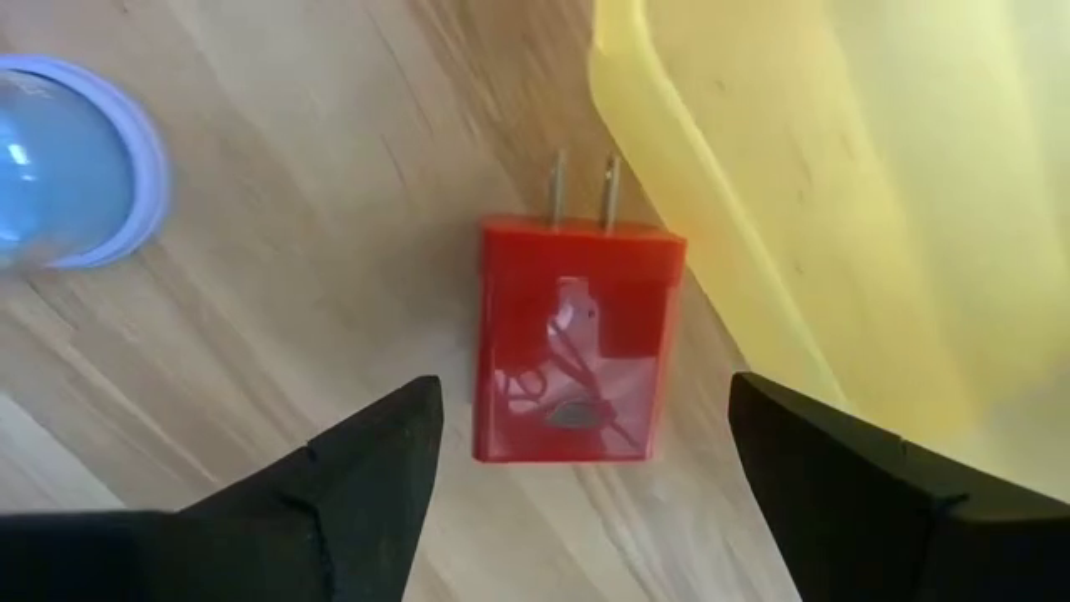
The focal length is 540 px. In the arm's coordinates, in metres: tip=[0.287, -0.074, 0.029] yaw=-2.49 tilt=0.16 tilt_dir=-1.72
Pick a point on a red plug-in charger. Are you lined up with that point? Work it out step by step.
Red plug-in charger: at (580, 275)
Going straight down, the gripper lands at: (583, 367)
Offset right in the image ≈ -0.001 m
Offset up in the image ≈ 0.022 m
Image right, in the arm's axes = (cos(yaw), sin(yaw)) = (cos(-2.49), sin(-2.49)) = (-0.795, -0.606)
Image up, in the arm's axes = (-sin(yaw), cos(yaw)) = (0.606, -0.795)
Move = offset right * image right + offset up * image up = -0.001 * (-0.795, -0.606) + 0.022 * (0.606, -0.795) = (0.014, -0.017) m
Goal = tip + move = (0.287, -0.074) + (0.014, -0.017) = (0.301, -0.091) m
Distance to move = sqrt(0.014^2 + (-0.017)^2) = 0.022 m
Lined up (within 0.02 m)? 0.022 >= 0.02, so no
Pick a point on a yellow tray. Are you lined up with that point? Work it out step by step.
Yellow tray: at (841, 127)
Going straight down, the gripper lands at: (583, 367)
Offset right in the image ≈ 0.077 m
Offset up in the image ≈ 0.055 m
Image right, in the arm's axes = (cos(yaw), sin(yaw)) = (cos(-2.49), sin(-2.49)) = (-0.795, -0.606)
Image up, in the arm's axes = (-sin(yaw), cos(yaw)) = (0.606, -0.795)
Move = offset right * image right + offset up * image up = 0.077 * (-0.795, -0.606) + 0.055 * (0.606, -0.795) = (-0.028, -0.090) m
Goal = tip + move = (0.287, -0.074) + (-0.028, -0.090) = (0.259, -0.164) m
Distance to move = sqrt((-0.028)^2 + (-0.090)^2) = 0.094 m
Lined up (within 0.02 m)? 0.094 >= 0.02, so no
